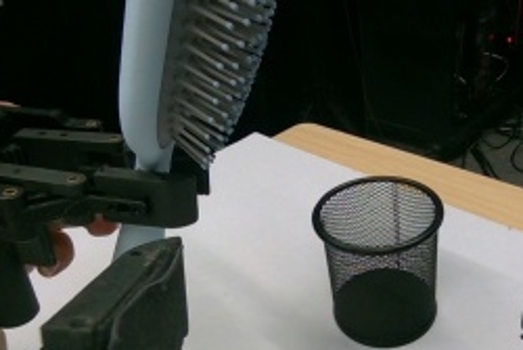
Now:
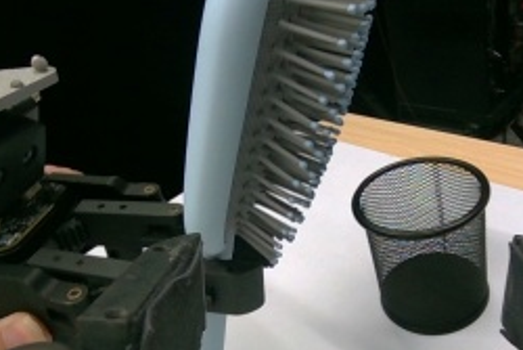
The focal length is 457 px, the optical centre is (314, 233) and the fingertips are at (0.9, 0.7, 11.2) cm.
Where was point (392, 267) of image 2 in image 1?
[346, 279]
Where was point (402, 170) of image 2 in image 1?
[363, 187]
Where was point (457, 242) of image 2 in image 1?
[410, 259]
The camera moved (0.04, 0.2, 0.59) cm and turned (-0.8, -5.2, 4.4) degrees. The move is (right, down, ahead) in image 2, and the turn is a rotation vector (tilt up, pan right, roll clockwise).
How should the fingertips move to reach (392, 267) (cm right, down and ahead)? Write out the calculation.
Match in image 1: (346, 279)
Lens distortion: small
Without the rotation = (346, 279) rotated by (0.8, 5.2, -4.4) degrees = (391, 269)
Shift in y = 269 - 267 = 2 px, too small to triangulate
Depth ≈ 30.0 cm
Right of the camera = (x - centre x) · depth / focal length = (392 - 314) · 30.0 / 457 = 5.1 cm
Down from the camera = (y - centre y) · depth / focal length = (267 - 233) · 30.0 / 457 = 2.2 cm
Offset = (right, down, depth) - fingertips = (5.1, 2.2, 30.0) - (0.9, 0.7, 11.2) = (4.2, 1.5, 18.8) cm
If I closed now, would that point be between the fingertips? no
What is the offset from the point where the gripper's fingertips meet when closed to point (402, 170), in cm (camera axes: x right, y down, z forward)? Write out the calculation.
Match in image 1: (363, 187)
Lens distortion: small
Without the rotation = (363, 187) rotated by (0.8, 5.2, -4.4) degrees = (402, 175)
Shift in y = 175 - 170 = 5 px, too small to triangulate
Depth ≈ 33.7 cm
Right of the camera = (x - centre x) · depth / focal length = (402 - 314) · 33.7 / 457 = 6.5 cm
Down from the camera = (y - centre y) · depth / focal length = (170 - 233) · 33.7 / 457 = -4.6 cm
Offset = (right, down, depth) - fingertips = (6.5, -4.6, 33.7) - (0.9, 0.7, 11.2) = (5.6, -5.3, 22.5) cm
If I closed now, would that point be between the fingertips? no
